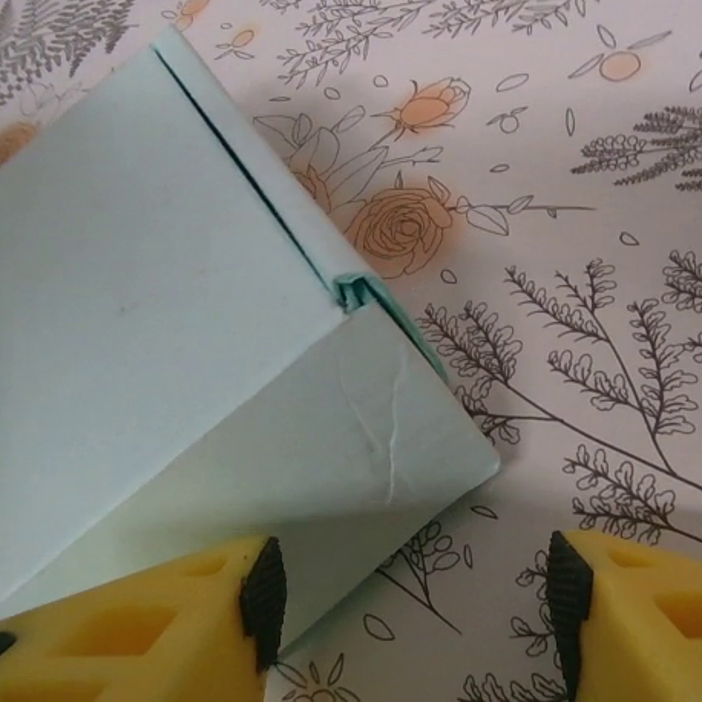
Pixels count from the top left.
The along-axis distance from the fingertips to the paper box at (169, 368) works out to 9 mm.
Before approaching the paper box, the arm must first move 37 mm to the left and 29 mm up.
